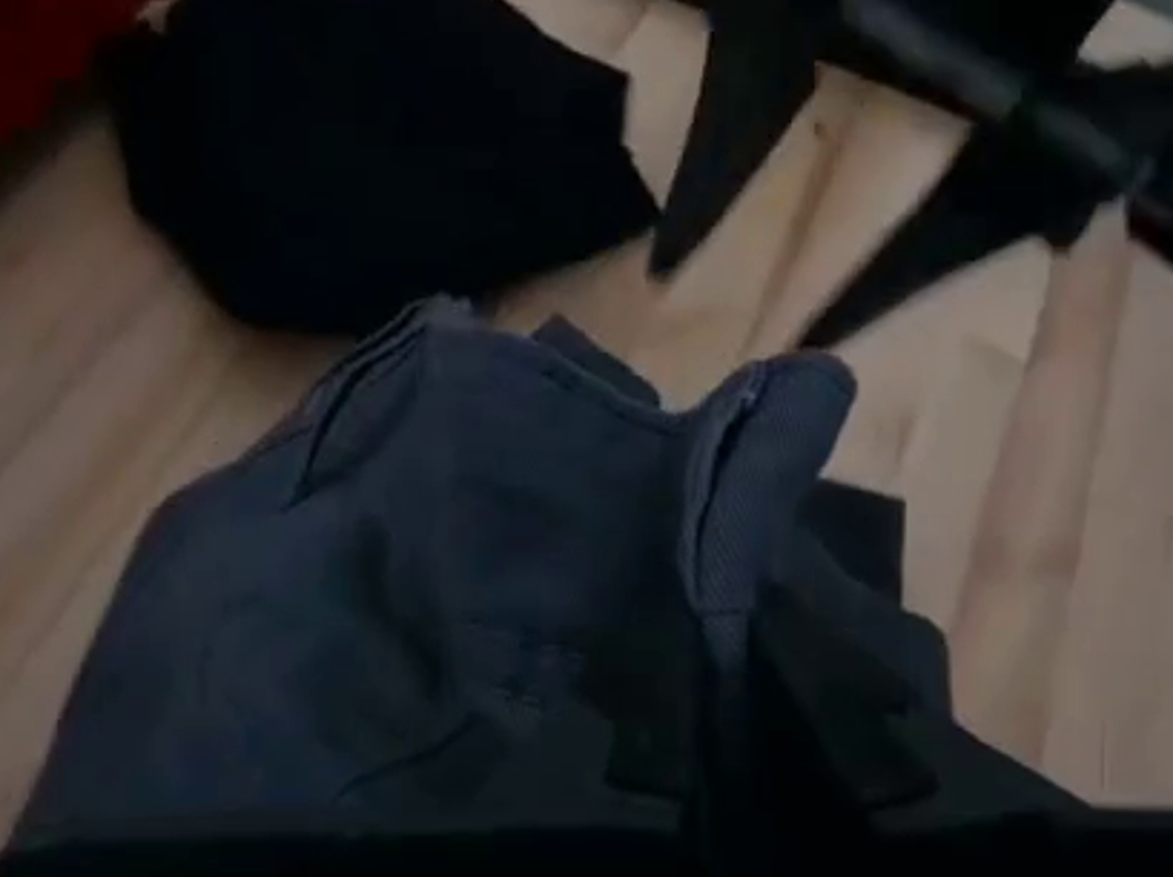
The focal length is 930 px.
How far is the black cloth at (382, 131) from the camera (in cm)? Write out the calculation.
True size ~ 24.5 cm
Edge pixels: (129, 189), (624, 77)
Size in pixels = sqrt((624 - 129)**2 + (189 - 77)**2) = 508 px
Distance = focal length * true size / size in pixels = 930 * 24.5 / 508 = 44.9 cm
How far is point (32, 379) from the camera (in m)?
0.401
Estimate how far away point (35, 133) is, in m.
0.461
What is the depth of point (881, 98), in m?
0.571
